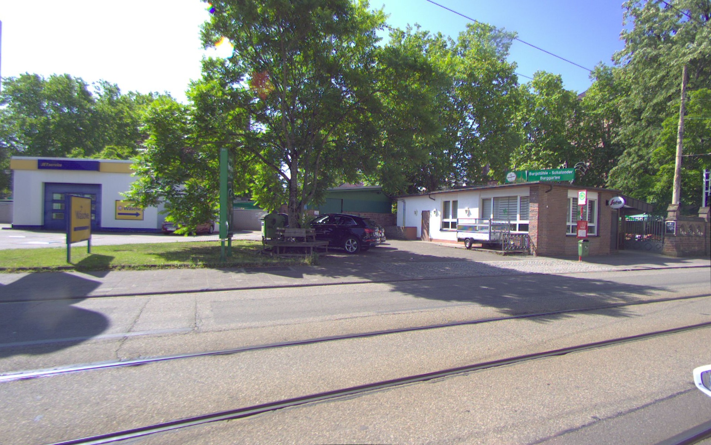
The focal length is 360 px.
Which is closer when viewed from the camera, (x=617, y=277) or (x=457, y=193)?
(x=617, y=277)

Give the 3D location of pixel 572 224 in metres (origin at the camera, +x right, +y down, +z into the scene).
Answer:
(11.36, -0.03, 19.30)

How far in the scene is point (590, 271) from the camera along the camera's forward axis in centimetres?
1193

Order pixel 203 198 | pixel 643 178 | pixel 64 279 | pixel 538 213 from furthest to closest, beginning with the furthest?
pixel 643 178
pixel 538 213
pixel 203 198
pixel 64 279

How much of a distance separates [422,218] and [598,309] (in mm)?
19259

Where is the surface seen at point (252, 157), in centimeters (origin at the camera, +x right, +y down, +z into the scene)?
(-498, -308, 1717)

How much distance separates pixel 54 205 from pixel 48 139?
114 ft

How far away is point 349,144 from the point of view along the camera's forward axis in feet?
46.2

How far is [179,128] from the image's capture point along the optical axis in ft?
41.1

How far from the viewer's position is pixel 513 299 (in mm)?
7115

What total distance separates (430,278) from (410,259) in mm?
3322

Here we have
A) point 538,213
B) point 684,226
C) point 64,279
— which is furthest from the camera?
point 684,226

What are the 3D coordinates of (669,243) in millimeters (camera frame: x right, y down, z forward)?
(17761, 986, 20807)

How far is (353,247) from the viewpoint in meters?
15.4

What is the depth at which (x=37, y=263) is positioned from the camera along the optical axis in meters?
8.76

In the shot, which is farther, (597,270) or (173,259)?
(597,270)

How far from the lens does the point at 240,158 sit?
16.5m

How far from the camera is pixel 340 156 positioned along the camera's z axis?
700 inches

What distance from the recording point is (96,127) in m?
46.2

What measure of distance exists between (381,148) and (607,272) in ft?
28.4

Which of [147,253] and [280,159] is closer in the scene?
[147,253]

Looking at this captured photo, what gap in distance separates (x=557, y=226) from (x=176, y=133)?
57.2ft

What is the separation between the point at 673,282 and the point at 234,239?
15.5m
